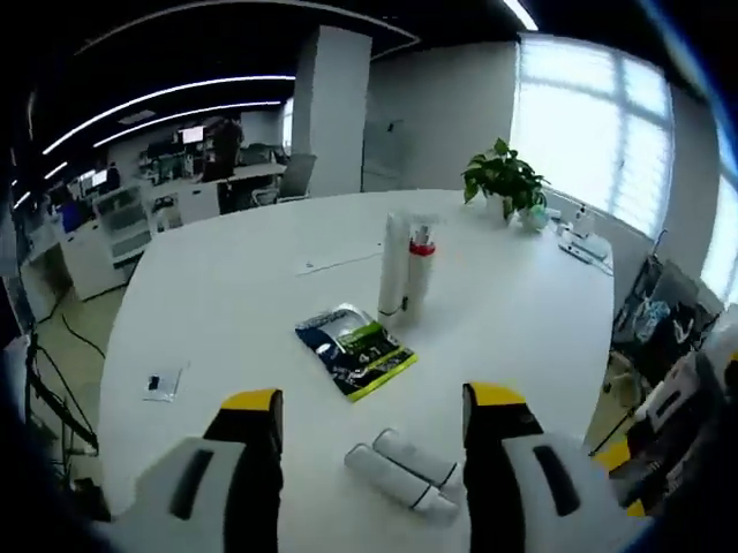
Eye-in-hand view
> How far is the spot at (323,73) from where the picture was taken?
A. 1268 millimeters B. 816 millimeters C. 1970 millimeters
C
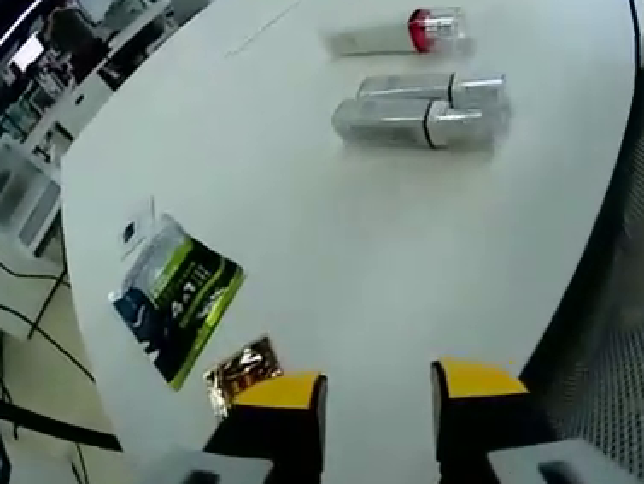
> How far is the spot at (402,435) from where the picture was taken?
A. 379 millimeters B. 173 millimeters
B
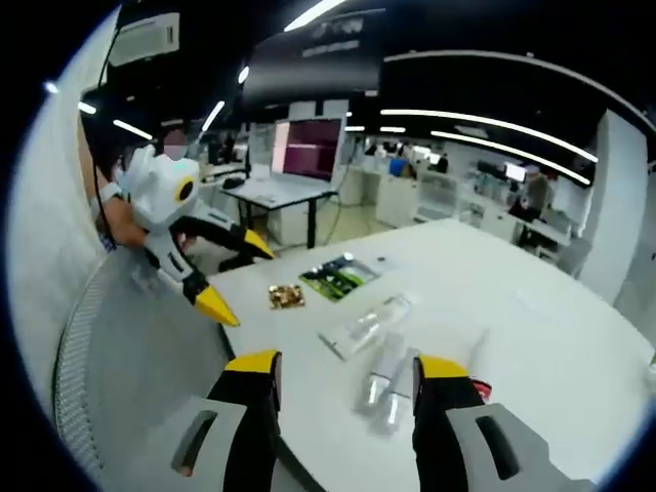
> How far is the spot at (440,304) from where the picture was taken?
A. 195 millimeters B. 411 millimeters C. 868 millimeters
B
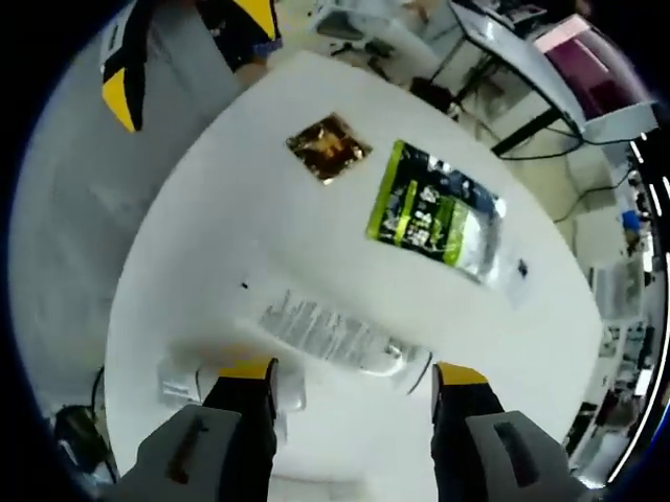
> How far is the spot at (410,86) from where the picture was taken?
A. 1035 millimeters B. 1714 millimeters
A
